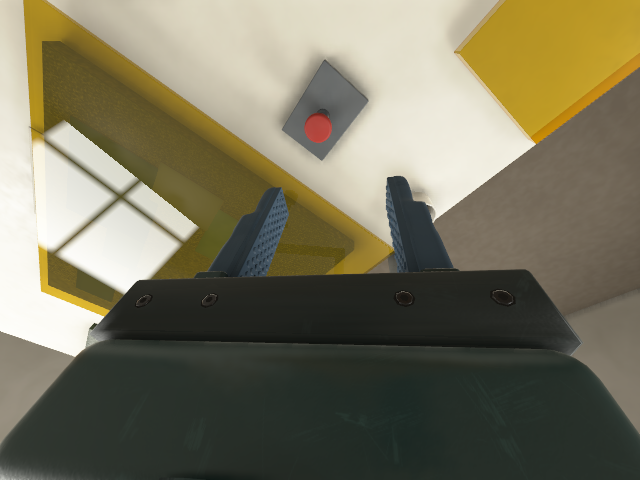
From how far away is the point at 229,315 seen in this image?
0.062m

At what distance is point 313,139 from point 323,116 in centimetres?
3.8

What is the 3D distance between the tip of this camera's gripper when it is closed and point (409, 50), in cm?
40.4

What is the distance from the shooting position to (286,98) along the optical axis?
0.468 m

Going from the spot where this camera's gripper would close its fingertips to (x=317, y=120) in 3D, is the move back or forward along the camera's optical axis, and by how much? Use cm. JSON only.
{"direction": "forward", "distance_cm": 23.9}

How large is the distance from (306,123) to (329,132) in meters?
0.039

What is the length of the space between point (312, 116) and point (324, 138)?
37mm

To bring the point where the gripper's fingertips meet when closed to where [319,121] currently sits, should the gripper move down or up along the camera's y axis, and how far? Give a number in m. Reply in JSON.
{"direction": "up", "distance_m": 0.159}

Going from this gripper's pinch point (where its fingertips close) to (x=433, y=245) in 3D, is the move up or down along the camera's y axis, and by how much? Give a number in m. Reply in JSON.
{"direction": "down", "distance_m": 0.028}

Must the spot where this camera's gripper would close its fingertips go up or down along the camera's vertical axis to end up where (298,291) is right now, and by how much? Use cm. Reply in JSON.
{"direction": "down", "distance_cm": 3.9}

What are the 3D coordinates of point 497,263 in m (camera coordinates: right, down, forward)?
(1.184, 0.157, 1.666)

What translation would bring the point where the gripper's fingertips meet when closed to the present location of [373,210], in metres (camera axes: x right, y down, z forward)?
(0.120, -0.045, 0.448)

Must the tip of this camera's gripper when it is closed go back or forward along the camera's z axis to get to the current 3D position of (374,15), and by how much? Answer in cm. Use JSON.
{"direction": "forward", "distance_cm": 23.4}

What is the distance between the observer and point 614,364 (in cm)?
157.9

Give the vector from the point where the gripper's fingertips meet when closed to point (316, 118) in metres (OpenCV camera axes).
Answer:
(-0.014, -0.163, 0.238)

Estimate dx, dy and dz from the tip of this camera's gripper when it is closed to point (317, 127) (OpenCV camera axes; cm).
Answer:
(-1.3, -15.2, 24.6)

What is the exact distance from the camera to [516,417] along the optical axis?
38 millimetres

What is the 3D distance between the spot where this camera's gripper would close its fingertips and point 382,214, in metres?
0.475

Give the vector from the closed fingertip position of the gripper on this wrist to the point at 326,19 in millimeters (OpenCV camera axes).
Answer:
(2, -321, 243)

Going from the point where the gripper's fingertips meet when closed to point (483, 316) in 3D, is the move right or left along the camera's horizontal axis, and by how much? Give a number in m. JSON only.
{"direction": "right", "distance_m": 0.026}
